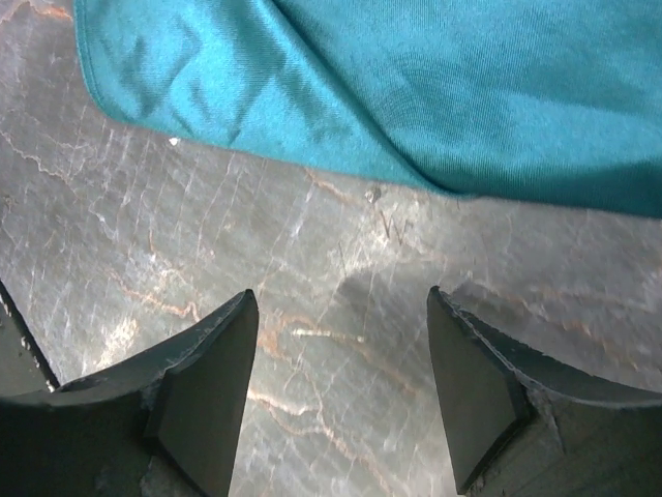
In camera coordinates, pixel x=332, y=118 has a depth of 0.160 m.
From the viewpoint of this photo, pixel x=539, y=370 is 0.080 m away.
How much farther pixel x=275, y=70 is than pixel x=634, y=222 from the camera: 0.035 m.
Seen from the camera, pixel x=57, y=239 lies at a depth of 0.262 m.
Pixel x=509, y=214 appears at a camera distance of 0.148 m.
